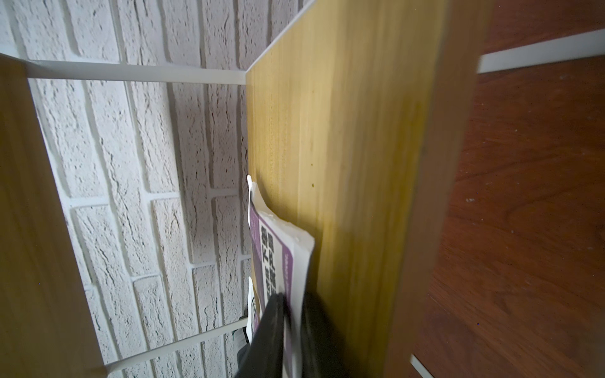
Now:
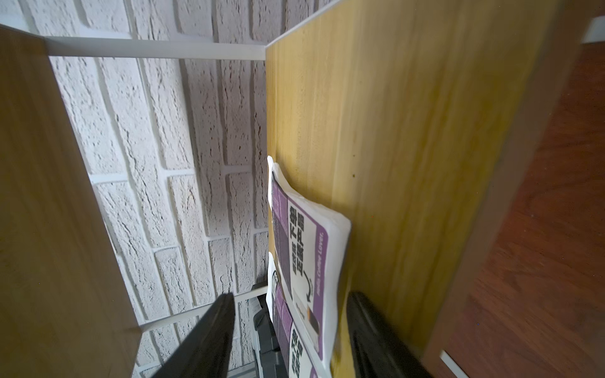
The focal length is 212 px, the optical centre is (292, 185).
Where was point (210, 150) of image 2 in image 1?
[196, 173]
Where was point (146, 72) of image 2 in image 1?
[134, 98]
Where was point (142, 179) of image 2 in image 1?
[124, 203]
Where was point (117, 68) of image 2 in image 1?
[105, 93]
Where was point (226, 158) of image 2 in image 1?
[212, 181]
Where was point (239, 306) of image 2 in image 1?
[225, 342]
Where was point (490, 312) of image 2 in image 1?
[484, 338]
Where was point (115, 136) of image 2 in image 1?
[99, 159]
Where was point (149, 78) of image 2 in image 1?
[136, 104]
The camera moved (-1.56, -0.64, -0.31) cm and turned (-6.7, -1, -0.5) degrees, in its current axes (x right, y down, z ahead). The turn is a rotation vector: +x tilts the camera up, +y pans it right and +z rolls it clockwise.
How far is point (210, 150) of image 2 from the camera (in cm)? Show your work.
Same point in image 1: (196, 173)
Lens distortion: small
With the camera's turn undone = (196, 173) rotated by (6.7, 1, 0.5) degrees = (199, 147)
Disparity in x = 199 − 210 = -11 px
Pixels from centre = 199 − 292 = -93 px
Depth = (focal length × move right − pixels from centre × move ahead) ÷ disparity = (212 × (-1.56) − (-93) × (-0.31)) ÷ (-11) = (-330.72 − 28.83) ÷ (-11) = -359.55 ÷ (-11) = 32.7 cm
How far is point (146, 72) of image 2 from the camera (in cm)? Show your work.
Same point in image 1: (134, 98)
Lens distortion: small, but non-square pixels can throw off triangulation
Depth ≈ 26.7 cm
